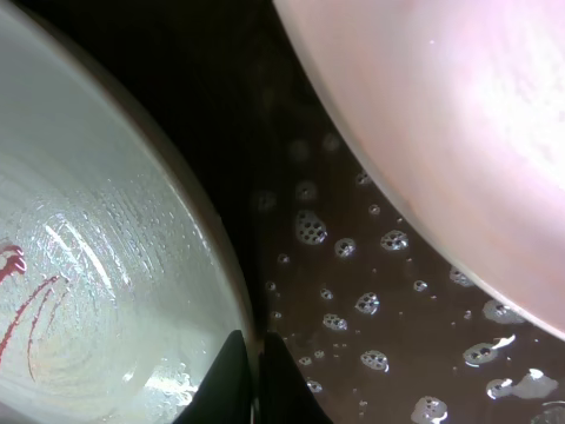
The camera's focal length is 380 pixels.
Depth of the surface at (340, 401) from the viewer?
10.8 cm
In this photo, does the surface at (236, 113) lie less than 3 cm from the point the shot was taken from? (Y/N)
N
How long would a straight line from the surface at (357, 197) to the surface at (236, 113) be?
3.0 cm
Tell me the distance from the viewpoint to the surface at (200, 198).
8.7 cm
What is the true 3D distance from the surface at (100, 84) to the surface at (365, 265)?
7.0 cm
